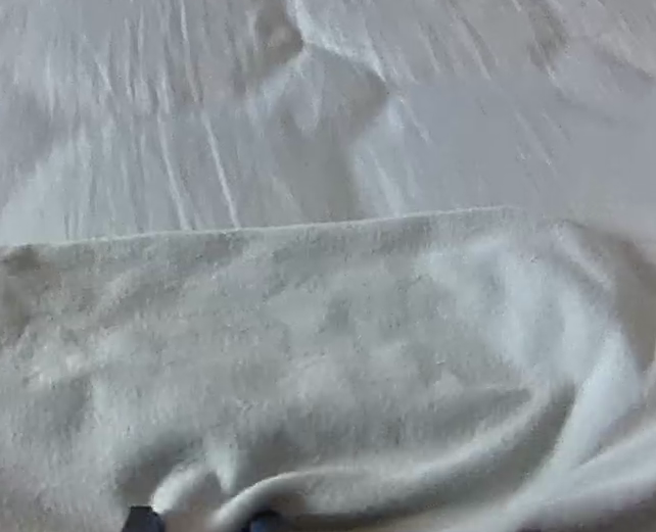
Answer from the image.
Is the point at (608, 328) at a shallower depth than the point at (243, 9)?
yes
Using depth, how far is the point at (475, 341) from the point at (138, 448)?
0.082 meters
Checking: how far is the point at (138, 448) from my camera right now?
0.157 meters
Roughly how far is the point at (643, 62) from the point at (86, 31) in the actual scene?
0.216 meters
Could you estimate how far the point at (569, 56) is from the camera?
0.277 meters
